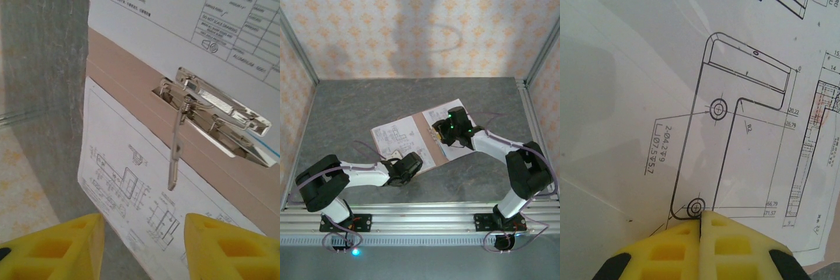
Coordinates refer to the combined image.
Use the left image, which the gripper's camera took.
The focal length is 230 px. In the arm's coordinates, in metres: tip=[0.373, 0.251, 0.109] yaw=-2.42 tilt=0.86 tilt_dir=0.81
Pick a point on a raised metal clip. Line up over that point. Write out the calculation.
Raised metal clip: at (217, 113)
Spot straight below the gripper: (250, 147)
Error right in the picture ≈ -0.026 m
Error up in the picture ≈ 0.015 m
Picture right, in the arm's axes = (cos(yaw), sin(yaw)) = (cos(-2.42), sin(-2.42)) = (-0.751, -0.661)
Picture up, in the arm's axes = (-sin(yaw), cos(yaw)) = (0.661, -0.751)
Move = error right · picture right + error up · picture up = -0.026 · (-0.751, -0.661) + 0.015 · (0.661, -0.751) = (0.029, 0.006) m
New position = tip + move = (0.373, 0.251) + (0.029, 0.006) = (0.402, 0.257) m
Length of the move = √(0.029² + 0.006²) = 0.030 m
Lined up before the move (within 0.02 m)? 0.030 ≥ 0.02, so no
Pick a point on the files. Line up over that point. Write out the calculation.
Files: at (130, 181)
Spot straight below the gripper: (250, 147)
Error right in the picture ≈ -0.120 m
Error up in the picture ≈ -0.102 m
Picture right, in the arm's axes = (cos(yaw), sin(yaw)) = (cos(-2.42), sin(-2.42)) = (-0.751, -0.661)
Picture up, in the arm's axes = (-sin(yaw), cos(yaw)) = (0.661, -0.751)
Move = error right · picture right + error up · picture up = -0.120 · (-0.751, -0.661) + (-0.102) · (0.661, -0.751) = (0.023, 0.156) m
New position = tip + move = (0.373, 0.251) + (0.023, 0.156) = (0.396, 0.407) m
Length of the move = √(0.023² + 0.156²) = 0.158 m
Lined up before the move (within 0.02 m)? 0.158 ≥ 0.02, so no
